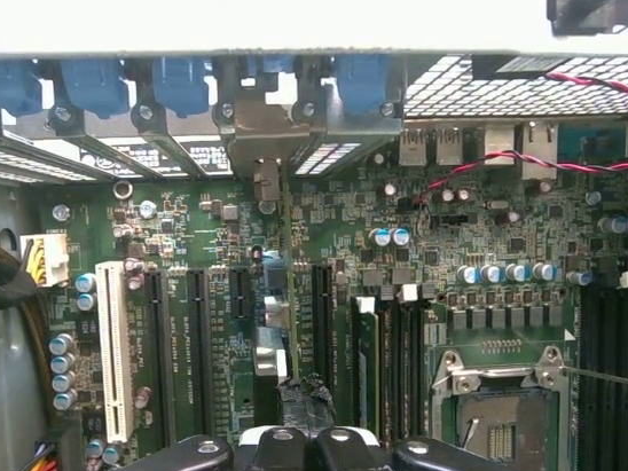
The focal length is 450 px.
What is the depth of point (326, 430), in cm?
11.7
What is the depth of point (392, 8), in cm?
7.4
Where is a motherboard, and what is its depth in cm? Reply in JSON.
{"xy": [425, 301], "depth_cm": 22.2}
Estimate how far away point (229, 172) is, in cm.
21.3
